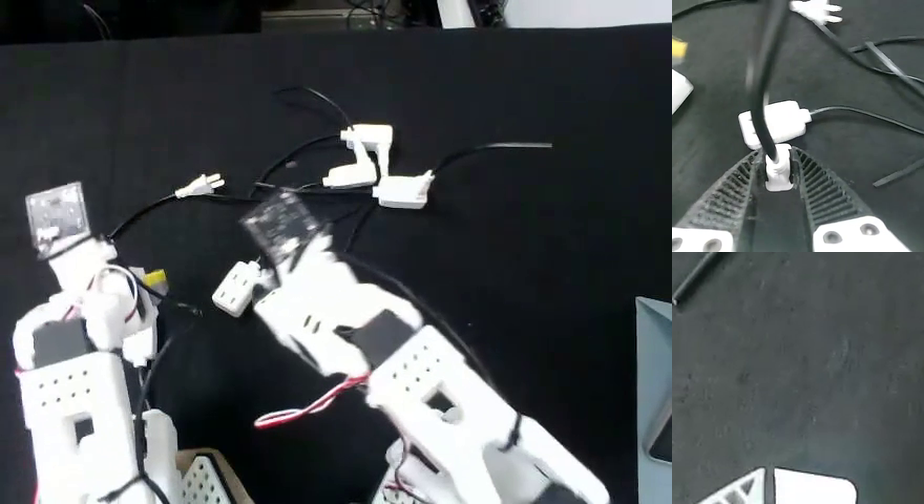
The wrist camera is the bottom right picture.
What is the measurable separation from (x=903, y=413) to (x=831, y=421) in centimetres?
2.4

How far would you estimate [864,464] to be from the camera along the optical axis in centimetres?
19.0

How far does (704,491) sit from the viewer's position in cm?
18.8

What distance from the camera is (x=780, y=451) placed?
0.190 m

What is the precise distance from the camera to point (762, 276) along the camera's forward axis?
19.6 centimetres

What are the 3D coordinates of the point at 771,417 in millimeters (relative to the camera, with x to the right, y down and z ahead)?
(-9, 13, 191)

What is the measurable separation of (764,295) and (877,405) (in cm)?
5.2

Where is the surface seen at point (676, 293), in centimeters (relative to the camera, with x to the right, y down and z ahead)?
(-4.0, -2.8, 19.4)

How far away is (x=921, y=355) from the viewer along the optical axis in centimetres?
19.4

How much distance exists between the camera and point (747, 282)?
19.6cm

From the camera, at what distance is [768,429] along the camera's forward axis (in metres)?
0.191

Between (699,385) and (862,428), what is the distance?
5.5cm

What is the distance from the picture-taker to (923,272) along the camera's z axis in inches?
7.76

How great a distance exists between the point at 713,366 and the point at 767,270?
0.120 ft

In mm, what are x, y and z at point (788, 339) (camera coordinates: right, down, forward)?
(-3, -13, 194)

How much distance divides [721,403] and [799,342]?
0.032 m

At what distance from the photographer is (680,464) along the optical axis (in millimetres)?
189

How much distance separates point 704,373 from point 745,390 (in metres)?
0.014
